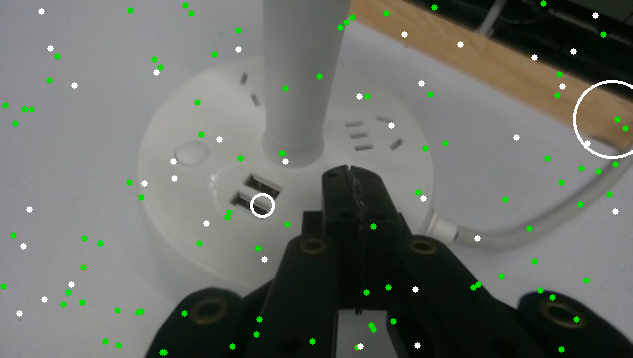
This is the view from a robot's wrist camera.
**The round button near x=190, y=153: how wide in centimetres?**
~1.2 cm

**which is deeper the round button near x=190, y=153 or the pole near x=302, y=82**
the round button

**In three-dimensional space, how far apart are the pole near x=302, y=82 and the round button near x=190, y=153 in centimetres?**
~6.3 cm

